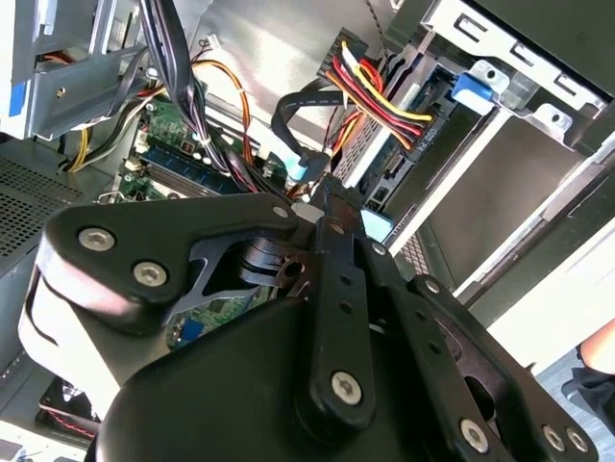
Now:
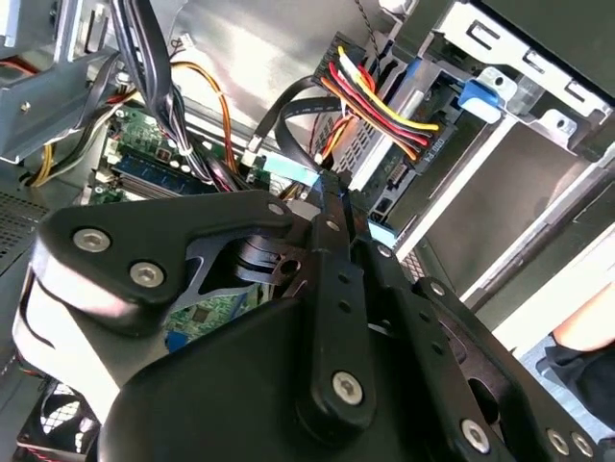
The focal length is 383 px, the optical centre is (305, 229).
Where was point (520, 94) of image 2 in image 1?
[516, 89]
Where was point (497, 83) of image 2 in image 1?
[489, 76]
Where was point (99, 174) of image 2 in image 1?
[128, 163]
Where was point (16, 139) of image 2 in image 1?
[52, 119]
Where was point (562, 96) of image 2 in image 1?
[553, 90]
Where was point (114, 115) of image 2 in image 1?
[145, 108]
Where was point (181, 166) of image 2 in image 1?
[203, 159]
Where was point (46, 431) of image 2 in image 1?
[66, 399]
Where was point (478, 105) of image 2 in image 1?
[469, 97]
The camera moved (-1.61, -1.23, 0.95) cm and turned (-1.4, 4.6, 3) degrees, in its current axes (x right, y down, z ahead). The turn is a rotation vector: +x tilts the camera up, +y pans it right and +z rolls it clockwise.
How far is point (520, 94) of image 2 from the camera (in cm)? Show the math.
In image 1: (516, 89)
Lens distortion: small
With the camera's turn undone = (516, 89) rotated by (1.4, -4.6, -3) degrees = (472, 74)
Parallax in x = 472 − 520 = -48 px
Pixels from centre = 472 − 305 = 167 px
Depth = (focal length × move right − pixels from centre × move ahead) ÷ parallax = (383 × (-1.61) − 167 × 0.95) ÷ (-48) = (-616.63 − 158.65) ÷ (-48) = -775.28 ÷ (-48) = 16.2 cm
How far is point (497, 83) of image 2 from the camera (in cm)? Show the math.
In image 1: (489, 76)
Lens distortion: small
With the camera's turn undone = (489, 76) rotated by (1.4, -4.6, -3) degrees = (446, 62)
Parallax in x = 446 − 497 = -51 px
Pixels from centre = 446 − 305 = 141 px
Depth = (focal length × move right − pixels from centre × move ahead) ÷ parallax = (383 × (-1.61) − 141 × 0.95) ÷ (-51) = (-616.63 − 133.95) ÷ (-51) = -750.58 ÷ (-51) = 14.7 cm
